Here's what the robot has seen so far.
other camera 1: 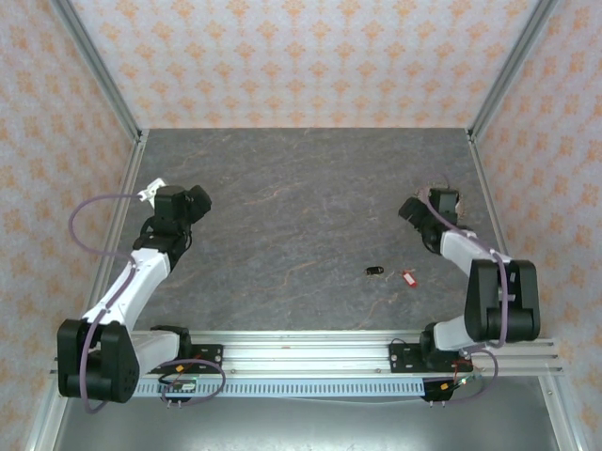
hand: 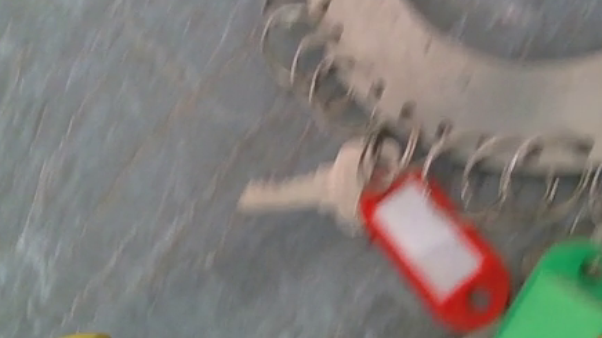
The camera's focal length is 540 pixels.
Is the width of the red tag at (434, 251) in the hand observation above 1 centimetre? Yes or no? yes
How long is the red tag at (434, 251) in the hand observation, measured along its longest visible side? Best guess, 4.5 centimetres.
